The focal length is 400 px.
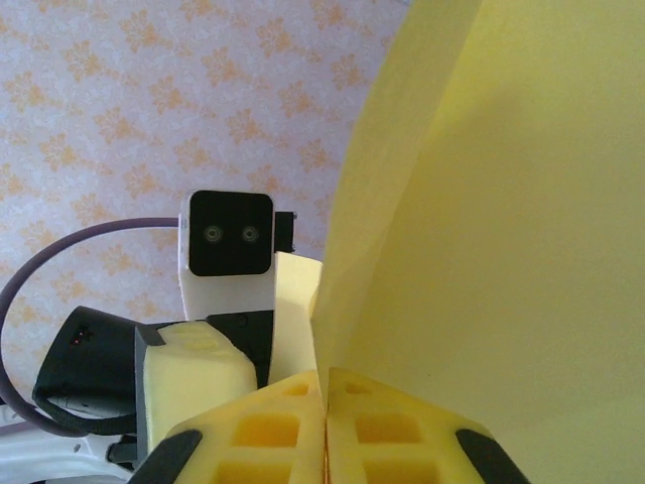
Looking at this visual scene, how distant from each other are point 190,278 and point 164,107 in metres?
0.50

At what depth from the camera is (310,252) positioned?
0.70 metres

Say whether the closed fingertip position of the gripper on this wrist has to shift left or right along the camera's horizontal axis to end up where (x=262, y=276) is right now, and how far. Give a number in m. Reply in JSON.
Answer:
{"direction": "left", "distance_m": 0.033}

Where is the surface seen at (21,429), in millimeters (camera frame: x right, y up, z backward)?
(-264, -164, -338)

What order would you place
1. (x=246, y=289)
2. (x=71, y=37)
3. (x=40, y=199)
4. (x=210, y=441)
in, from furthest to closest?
(x=40, y=199)
(x=71, y=37)
(x=246, y=289)
(x=210, y=441)

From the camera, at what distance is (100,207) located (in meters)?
0.63

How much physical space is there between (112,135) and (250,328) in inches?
21.50

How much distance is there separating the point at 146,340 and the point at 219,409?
0.222ft

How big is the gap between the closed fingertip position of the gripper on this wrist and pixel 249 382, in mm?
30

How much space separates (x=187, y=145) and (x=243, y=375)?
57.8 centimetres

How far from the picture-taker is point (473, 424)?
6.6 centimetres

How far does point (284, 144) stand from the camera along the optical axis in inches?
25.43

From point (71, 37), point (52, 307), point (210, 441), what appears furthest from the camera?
point (52, 307)

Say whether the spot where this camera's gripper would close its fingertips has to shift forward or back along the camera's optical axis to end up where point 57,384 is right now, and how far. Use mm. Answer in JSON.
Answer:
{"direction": "forward", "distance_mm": 117}

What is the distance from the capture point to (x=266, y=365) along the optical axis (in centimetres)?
18.5

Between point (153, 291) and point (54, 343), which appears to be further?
point (153, 291)

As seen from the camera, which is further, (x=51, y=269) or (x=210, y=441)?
(x=51, y=269)

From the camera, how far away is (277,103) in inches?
24.67

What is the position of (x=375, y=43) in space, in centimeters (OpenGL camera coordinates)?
(7.8, 31.0, -62.4)

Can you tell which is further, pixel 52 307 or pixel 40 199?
pixel 52 307

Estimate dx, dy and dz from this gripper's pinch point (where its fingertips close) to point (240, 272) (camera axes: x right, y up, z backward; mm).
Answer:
(-44, 18, -104)

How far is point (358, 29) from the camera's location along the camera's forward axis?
61.5cm

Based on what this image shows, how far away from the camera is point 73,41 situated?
560 millimetres

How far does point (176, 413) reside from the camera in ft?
0.36

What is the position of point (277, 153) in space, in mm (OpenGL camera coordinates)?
(-80, 140, -648)

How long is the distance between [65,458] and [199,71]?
516 millimetres

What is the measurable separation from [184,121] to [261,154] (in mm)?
128
